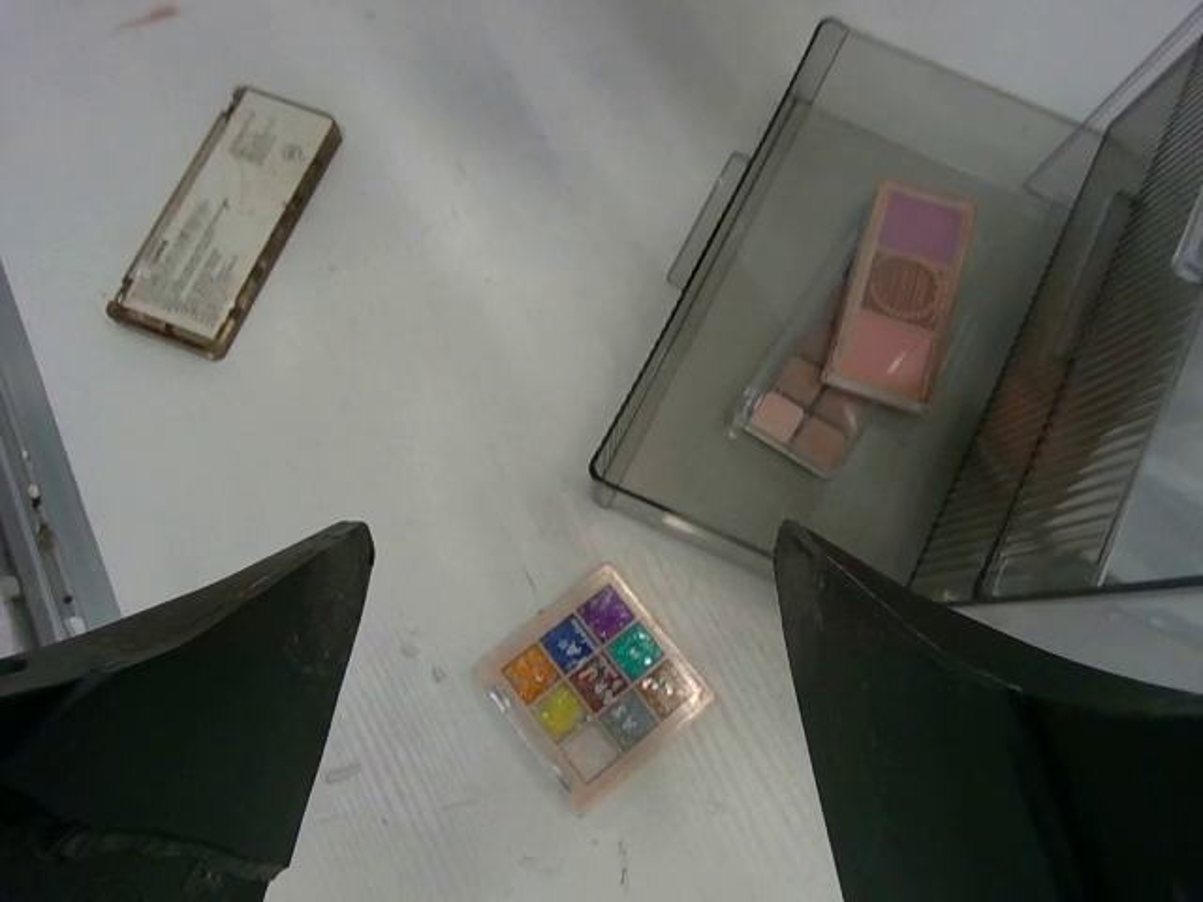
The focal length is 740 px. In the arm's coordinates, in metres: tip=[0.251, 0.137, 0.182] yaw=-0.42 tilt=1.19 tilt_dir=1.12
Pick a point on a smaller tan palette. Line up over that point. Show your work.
Smaller tan palette: pixel (799, 410)
Where the gripper would land: (556, 616)
Gap right in the picture ≈ 0.105 m
Gap up in the picture ≈ 0.089 m
Picture right, in the arm's axes = (cos(yaw), sin(yaw)) = (cos(-0.42), sin(-0.42)) = (0.913, -0.408)
Picture up, in the arm's axes = (-sin(yaw), cos(yaw)) = (0.408, 0.913)
Move = gap right · picture right + gap up · picture up = 0.105 · (0.913, -0.408) + 0.089 · (0.408, 0.913) = (0.132, 0.038) m
Target = tip + move = (0.251, 0.137) + (0.132, 0.038) = (0.383, 0.175) m
Length of the move = √(0.132² + 0.038²) = 0.137 m
Lined up already (within 0.02 m)? 0.137 ≥ 0.02, so no
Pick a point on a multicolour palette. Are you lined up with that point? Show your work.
Multicolour palette: pixel (596, 684)
Where the gripper would land: (556, 616)
Gap right in the picture ≈ 0.018 m
Gap up in the picture ≈ -0.027 m
Picture right, in the arm's axes = (cos(yaw), sin(yaw)) = (cos(-0.42), sin(-0.42)) = (0.913, -0.408)
Picture up, in the arm's axes = (-sin(yaw), cos(yaw)) = (0.408, 0.913)
Move = gap right · picture right + gap up · picture up = 0.018 · (0.913, -0.408) + (-0.027) · (0.408, 0.913) = (0.005, -0.032) m
Target = tip + move = (0.251, 0.137) + (0.005, -0.032) = (0.256, 0.105) m
Length of the move = √(0.005² + (-0.032)²) = 0.032 m
Lined up (within 0.02 m)? 0.032 ≥ 0.02, so no
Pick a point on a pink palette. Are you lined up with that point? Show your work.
Pink palette: pixel (899, 297)
Where the gripper would land: (556, 616)
Gap right in the picture ≈ 0.146 m
Gap up in the picture ≈ 0.136 m
Picture right, in the arm's axes = (cos(yaw), sin(yaw)) = (cos(-0.42), sin(-0.42)) = (0.913, -0.408)
Picture up, in the arm's axes = (-sin(yaw), cos(yaw)) = (0.408, 0.913)
Move = gap right · picture right + gap up · picture up = 0.146 · (0.913, -0.408) + 0.136 · (0.408, 0.913) = (0.189, 0.065) m
Target = tip + move = (0.251, 0.137) + (0.189, 0.065) = (0.440, 0.202) m
Length of the move = √(0.189² + 0.065²) = 0.200 m
Lined up (within 0.02 m)? 0.200 ≥ 0.02, so no
